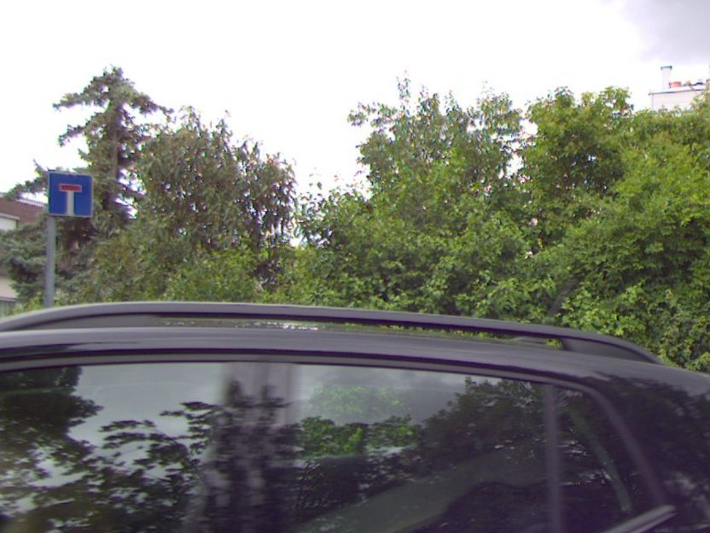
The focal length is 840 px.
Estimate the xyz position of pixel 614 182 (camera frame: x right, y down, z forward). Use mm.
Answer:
(2716, -846, 8608)

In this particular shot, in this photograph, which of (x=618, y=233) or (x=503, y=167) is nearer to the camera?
(x=618, y=233)

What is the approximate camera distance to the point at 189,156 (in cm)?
1238

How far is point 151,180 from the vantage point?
1350 centimetres

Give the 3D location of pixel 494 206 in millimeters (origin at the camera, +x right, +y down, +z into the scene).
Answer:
(1624, -663, 9632)

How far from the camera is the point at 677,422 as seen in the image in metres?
2.27

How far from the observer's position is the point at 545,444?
3083 millimetres

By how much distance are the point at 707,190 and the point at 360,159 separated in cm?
382

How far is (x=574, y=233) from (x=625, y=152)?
3.13 feet

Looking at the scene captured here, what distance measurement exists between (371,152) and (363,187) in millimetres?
1785

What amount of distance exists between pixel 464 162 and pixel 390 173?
106 centimetres

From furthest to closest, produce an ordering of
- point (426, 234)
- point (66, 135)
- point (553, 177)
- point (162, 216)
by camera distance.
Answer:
point (66, 135) > point (162, 216) > point (553, 177) > point (426, 234)

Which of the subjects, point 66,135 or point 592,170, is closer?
point 592,170

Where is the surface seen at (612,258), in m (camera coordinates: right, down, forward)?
(2.61, -0.09, 8.31)

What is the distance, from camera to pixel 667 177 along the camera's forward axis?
28.7 feet

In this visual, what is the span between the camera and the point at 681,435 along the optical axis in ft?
7.05

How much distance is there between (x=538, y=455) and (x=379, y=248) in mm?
6046

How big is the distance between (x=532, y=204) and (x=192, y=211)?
5.67 metres

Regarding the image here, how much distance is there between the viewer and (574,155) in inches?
397

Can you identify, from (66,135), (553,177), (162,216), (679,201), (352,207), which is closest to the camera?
(679,201)

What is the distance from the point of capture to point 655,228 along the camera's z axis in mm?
8104

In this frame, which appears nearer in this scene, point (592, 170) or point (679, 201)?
point (679, 201)

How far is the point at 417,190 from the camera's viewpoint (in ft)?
32.9
